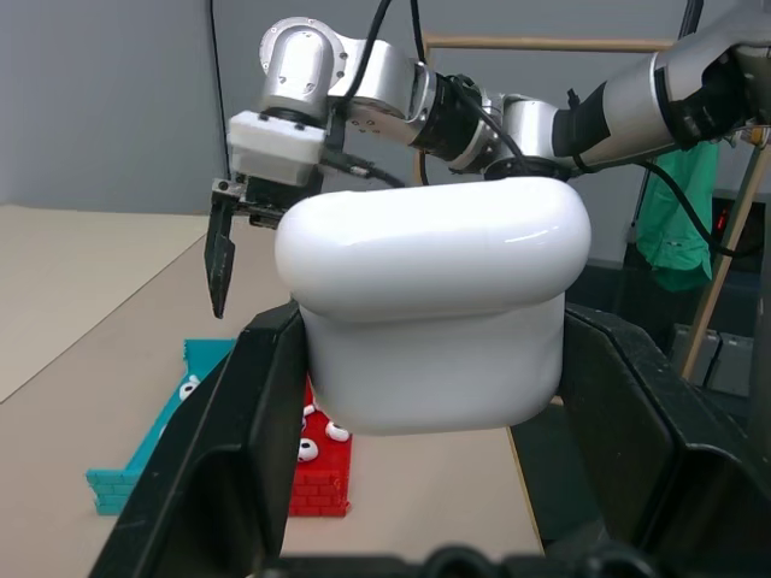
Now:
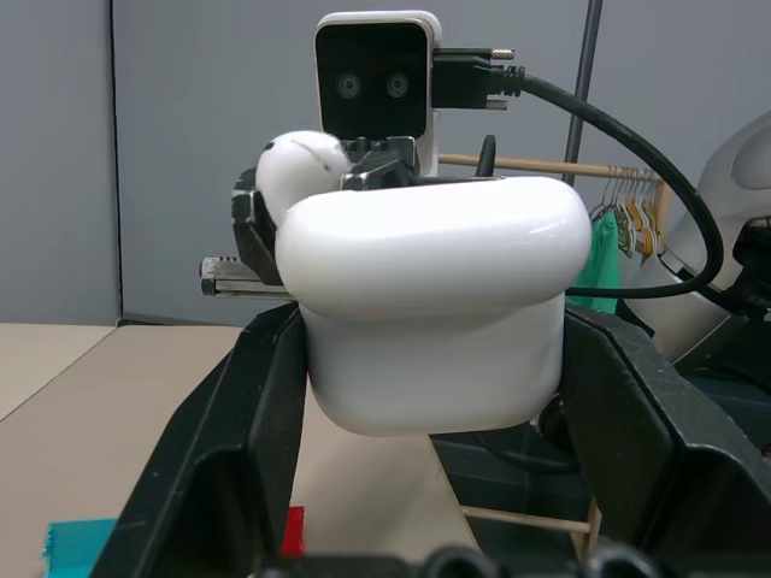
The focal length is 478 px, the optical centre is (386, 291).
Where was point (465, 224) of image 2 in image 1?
moved
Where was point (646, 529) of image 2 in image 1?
on the gripper
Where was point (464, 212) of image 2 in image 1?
moved
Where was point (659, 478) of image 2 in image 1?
on the gripper
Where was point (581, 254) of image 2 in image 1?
on the gripper
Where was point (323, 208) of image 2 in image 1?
on the gripper
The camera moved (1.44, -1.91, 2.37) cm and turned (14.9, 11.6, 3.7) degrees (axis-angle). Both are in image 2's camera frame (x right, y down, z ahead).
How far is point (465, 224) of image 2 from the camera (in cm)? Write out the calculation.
Same point in image 1: it moved, so can't triangulate
Estimated depth ≈ 7.2 cm
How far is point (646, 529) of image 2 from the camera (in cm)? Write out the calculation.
Same point in image 1: it moves with the camera, so can't triangulate
Estimated depth ≈ 6.4 cm
